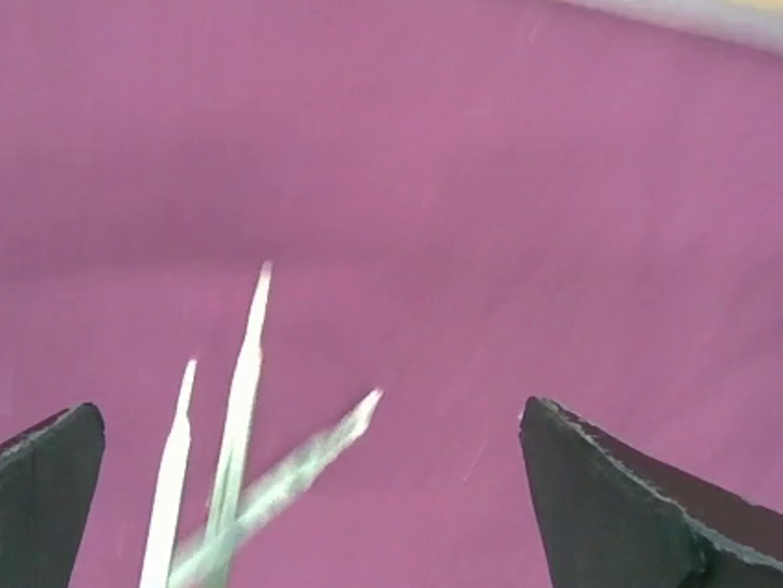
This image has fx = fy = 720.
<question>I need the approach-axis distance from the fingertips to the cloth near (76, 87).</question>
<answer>Moving straight along its axis, the tool tip reaches the level of the cloth near (76, 87) after 13.5 cm.</answer>
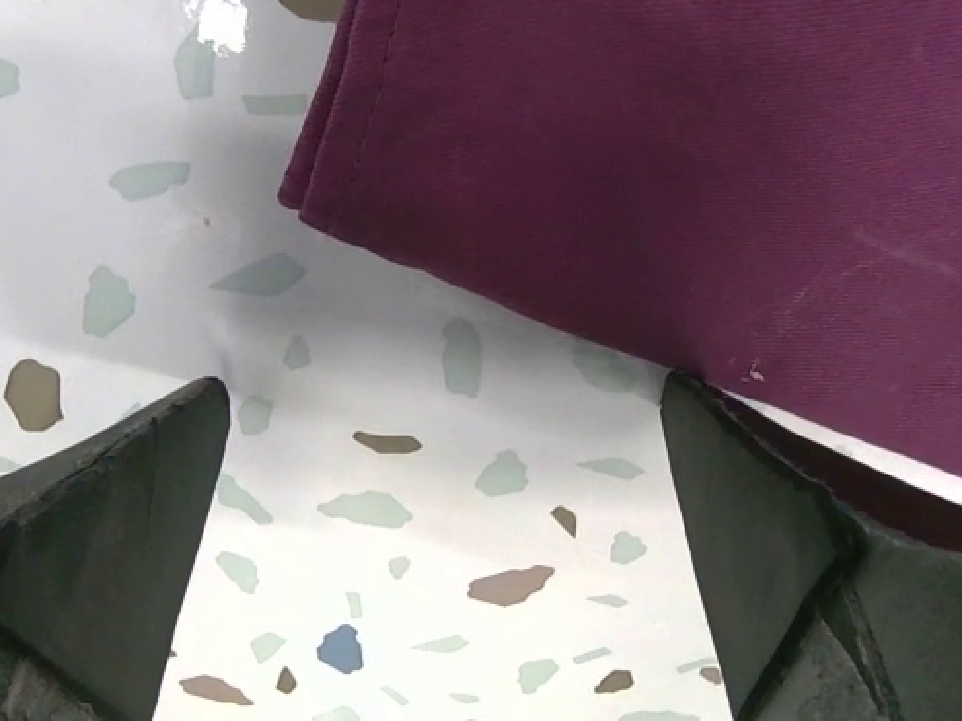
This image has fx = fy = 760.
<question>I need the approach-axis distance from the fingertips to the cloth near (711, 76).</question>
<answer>Moving straight along its axis, the tool tip reaches the level of the cloth near (711, 76) after 1.7 cm.</answer>
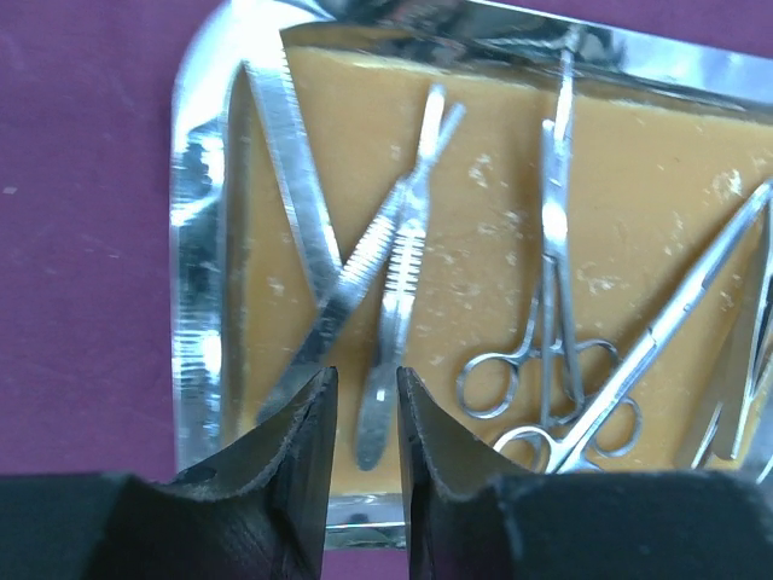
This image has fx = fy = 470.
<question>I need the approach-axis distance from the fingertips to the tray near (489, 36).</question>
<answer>Moving straight along its axis, the tool tip reaches the level of the tray near (489, 36) after 6.6 cm.</answer>
